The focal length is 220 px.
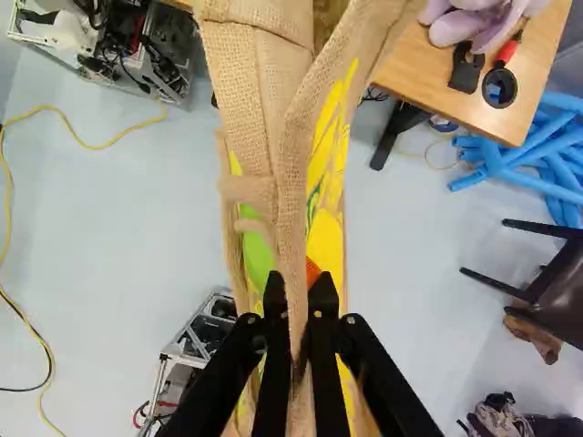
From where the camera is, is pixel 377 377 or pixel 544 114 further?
pixel 544 114

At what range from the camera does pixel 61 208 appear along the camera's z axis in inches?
45.20

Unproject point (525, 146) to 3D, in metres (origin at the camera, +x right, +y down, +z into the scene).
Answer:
(1.092, -0.392, 1.034)

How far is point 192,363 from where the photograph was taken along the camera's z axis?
674 millimetres

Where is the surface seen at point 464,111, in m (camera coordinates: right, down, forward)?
(0.376, -0.265, 0.495)

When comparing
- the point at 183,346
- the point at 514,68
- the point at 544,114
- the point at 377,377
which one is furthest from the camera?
the point at 544,114

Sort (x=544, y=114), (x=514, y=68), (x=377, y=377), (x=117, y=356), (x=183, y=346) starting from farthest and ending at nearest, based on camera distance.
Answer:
(x=117, y=356)
(x=544, y=114)
(x=183, y=346)
(x=514, y=68)
(x=377, y=377)

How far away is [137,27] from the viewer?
698 mm

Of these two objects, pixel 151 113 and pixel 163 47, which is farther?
pixel 151 113

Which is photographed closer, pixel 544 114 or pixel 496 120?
pixel 496 120

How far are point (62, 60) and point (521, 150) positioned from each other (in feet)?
7.156

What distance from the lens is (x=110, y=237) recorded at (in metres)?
1.181

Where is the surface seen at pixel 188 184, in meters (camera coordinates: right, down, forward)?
(-0.595, -0.226, 1.162)

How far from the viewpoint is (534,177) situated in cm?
102.8

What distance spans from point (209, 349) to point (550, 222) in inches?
78.81

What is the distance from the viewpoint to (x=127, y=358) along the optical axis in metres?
1.283

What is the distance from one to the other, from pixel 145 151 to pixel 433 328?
1.948m

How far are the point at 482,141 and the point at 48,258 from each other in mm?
2382

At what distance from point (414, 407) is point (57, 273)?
180.5cm

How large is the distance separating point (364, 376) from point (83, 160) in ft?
5.244

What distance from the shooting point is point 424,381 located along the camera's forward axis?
141.6cm

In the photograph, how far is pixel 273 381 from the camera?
0.094 m

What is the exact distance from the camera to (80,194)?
44.96 inches
